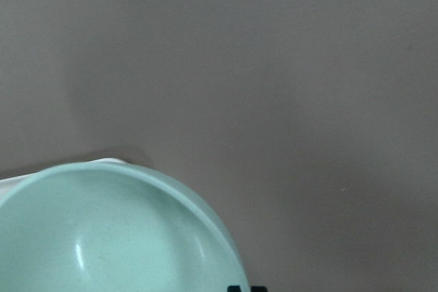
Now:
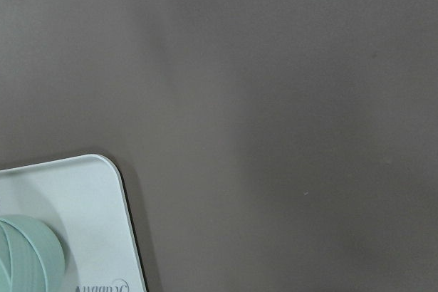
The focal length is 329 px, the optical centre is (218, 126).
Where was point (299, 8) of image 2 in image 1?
[330, 3]
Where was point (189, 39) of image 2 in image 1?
[212, 35]
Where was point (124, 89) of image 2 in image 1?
[139, 88]
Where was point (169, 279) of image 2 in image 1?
hidden
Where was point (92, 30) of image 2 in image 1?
[101, 25]
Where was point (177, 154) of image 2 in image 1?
[199, 156]
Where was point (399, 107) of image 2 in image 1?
[433, 101]
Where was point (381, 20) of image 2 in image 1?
[414, 15]
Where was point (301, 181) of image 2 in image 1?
[333, 180]
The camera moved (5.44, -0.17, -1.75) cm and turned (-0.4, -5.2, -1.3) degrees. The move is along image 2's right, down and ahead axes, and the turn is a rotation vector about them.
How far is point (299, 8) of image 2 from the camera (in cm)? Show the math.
In image 1: (330, 3)
Lens distortion: small
Without the rotation = (330, 3) rotated by (0.4, 5.2, 1.3) degrees = (368, -1)
Disparity in x = 368 − 299 = 69 px
Pixels from centre = 368 − 218 = 150 px
Depth = (focal length × move right − pixels from centre × move ahead) ÷ disparity = (329 × 5.44 − 150 × (-1.75)) ÷ 69 = (1789.76 − (-262.5)) ÷ 69 = 2052.26 ÷ 69 = 29.7 cm
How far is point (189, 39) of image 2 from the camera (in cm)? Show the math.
In image 1: (212, 35)
Lens distortion: small
Without the rotation = (212, 35) rotated by (0.4, 5.2, 1.3) degrees = (244, 32)
Disparity in x = 244 − 189 = 55 px
Pixels from centre = 244 − 218 = 26 px
Depth = (focal length × move right − pixels from centre × move ahead) ÷ disparity = (329 × 5.44 − 26 × (-1.75)) ÷ 55 = (1789.76 − (-45.5)) ÷ 55 = 1835.26 ÷ 55 = 33.4 cm
